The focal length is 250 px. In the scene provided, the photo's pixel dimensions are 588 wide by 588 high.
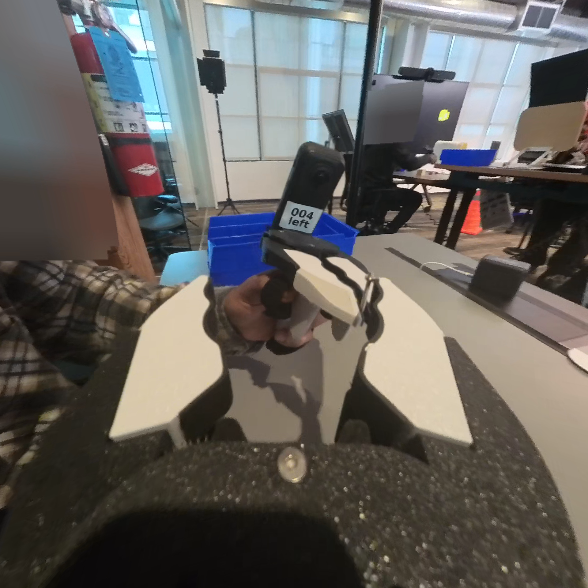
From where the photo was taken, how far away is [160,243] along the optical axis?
221.9 centimetres

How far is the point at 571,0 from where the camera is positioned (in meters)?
3.873

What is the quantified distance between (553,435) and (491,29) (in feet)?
21.123

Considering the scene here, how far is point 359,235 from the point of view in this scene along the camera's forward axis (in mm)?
2691

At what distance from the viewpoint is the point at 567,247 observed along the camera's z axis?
6.164 ft

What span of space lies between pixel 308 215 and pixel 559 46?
777.4 centimetres

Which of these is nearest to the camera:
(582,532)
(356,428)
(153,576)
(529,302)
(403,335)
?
(153,576)

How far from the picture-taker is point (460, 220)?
222.6cm

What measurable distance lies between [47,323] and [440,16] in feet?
19.274

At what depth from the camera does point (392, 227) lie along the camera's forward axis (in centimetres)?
252.3

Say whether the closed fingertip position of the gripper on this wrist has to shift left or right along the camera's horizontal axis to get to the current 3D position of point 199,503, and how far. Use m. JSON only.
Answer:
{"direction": "left", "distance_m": 0.017}

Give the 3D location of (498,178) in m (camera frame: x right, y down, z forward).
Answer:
(1.487, -0.839, 1.794)

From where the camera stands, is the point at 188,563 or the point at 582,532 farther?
the point at 582,532

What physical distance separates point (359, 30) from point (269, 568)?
237.43 inches

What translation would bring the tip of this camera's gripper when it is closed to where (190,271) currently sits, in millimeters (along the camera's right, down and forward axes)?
(-237, -41, 421)

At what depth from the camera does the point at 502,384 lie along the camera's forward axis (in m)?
0.302

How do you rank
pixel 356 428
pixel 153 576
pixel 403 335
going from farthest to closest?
pixel 403 335, pixel 356 428, pixel 153 576

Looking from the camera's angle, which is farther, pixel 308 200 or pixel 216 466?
pixel 308 200

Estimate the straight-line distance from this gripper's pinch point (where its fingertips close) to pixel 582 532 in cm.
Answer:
29.2

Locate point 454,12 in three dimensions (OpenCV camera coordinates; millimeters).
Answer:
(2350, -4116, 3602)

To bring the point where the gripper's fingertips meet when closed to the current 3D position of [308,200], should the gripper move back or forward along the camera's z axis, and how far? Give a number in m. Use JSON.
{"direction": "forward", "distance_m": 0.099}

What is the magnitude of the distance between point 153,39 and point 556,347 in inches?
197.51

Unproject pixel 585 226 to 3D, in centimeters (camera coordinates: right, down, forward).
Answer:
(205.1, -47.5, 173.4)

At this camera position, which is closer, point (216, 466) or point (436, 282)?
point (216, 466)

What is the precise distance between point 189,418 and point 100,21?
0.784m

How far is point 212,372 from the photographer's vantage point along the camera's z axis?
0.072m

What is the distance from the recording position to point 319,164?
0.218 meters
